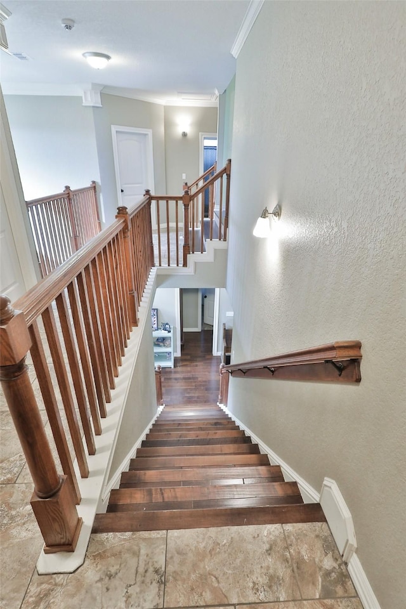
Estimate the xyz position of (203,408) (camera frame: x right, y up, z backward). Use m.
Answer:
(0.01, -1.73, -5.00)

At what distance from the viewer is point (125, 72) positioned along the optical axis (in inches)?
161

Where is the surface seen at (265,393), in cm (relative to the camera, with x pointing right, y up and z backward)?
(51, -72, -244)

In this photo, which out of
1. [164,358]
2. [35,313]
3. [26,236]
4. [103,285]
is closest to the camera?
[35,313]

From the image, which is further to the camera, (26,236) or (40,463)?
(26,236)

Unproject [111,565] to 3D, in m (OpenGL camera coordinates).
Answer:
(-0.32, -0.91, -1.05)

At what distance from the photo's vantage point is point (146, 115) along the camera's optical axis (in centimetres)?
566

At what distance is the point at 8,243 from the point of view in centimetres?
244

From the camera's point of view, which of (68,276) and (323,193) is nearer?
(68,276)

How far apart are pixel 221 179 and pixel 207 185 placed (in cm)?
20

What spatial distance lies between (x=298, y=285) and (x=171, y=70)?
3.89 meters

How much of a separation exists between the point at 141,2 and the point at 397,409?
3.21 meters

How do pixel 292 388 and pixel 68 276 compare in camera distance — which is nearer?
pixel 68 276

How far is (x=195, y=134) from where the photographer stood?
6.26m

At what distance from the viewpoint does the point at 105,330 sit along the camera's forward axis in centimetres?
162

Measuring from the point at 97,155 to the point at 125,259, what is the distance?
12.6 ft

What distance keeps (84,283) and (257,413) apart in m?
2.00

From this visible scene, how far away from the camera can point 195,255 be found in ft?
14.3

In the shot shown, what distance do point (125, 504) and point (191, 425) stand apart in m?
1.95

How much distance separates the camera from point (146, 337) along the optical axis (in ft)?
9.76

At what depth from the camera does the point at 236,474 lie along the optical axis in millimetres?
1843

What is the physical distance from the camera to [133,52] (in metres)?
3.35

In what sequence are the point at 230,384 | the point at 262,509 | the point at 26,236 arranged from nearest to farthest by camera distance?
1. the point at 262,509
2. the point at 26,236
3. the point at 230,384
